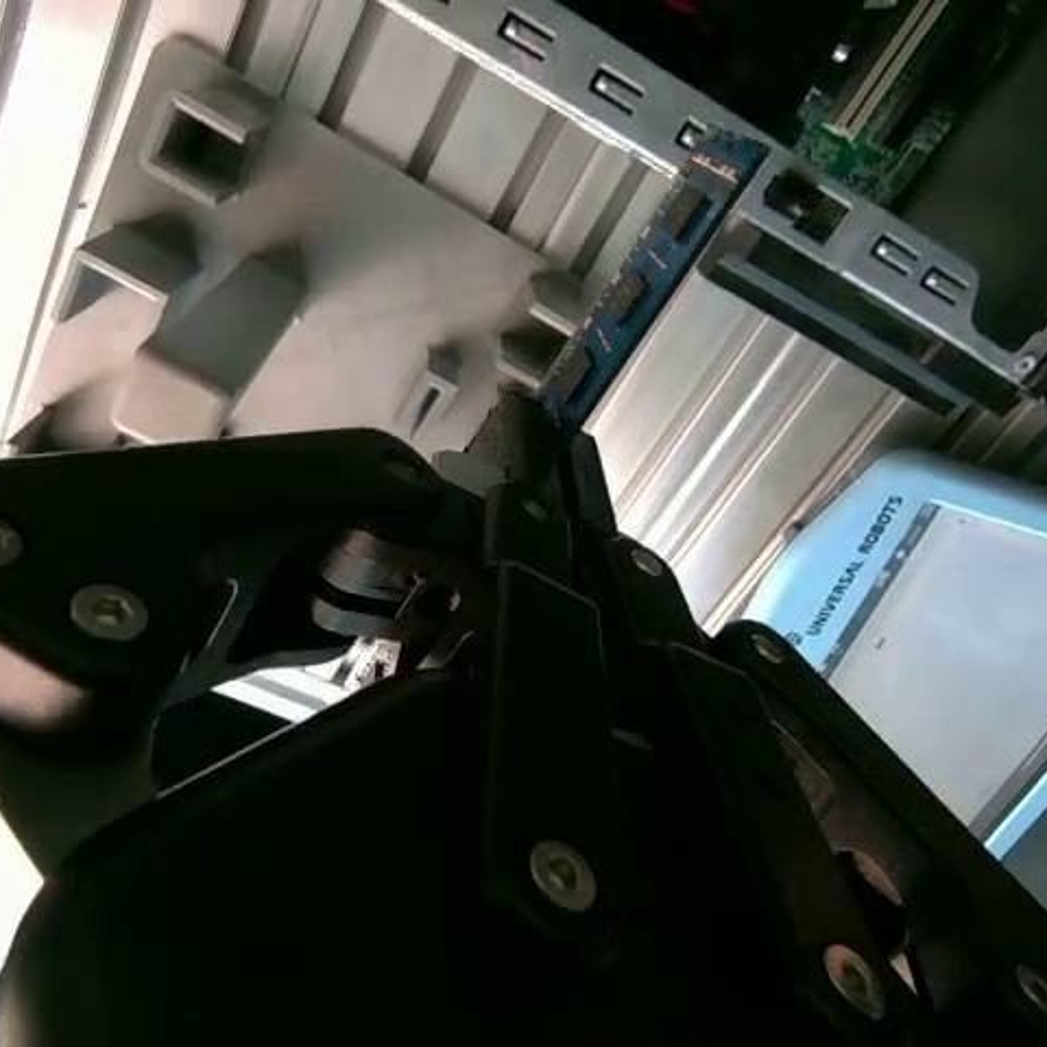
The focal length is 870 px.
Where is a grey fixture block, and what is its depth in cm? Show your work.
Location: (210, 129)
Edge pixels: (156, 120), (255, 155)
Size in the image = √((255 - 156)² + (155 - 120)²) = 105 px
Physical size ≈ 3.9 cm
Depth = focal length · physical size / size in the image = 870 · 3.9 / 105 = 32.3 cm
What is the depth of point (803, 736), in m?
0.108
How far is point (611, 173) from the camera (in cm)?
35.0
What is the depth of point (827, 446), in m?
0.408
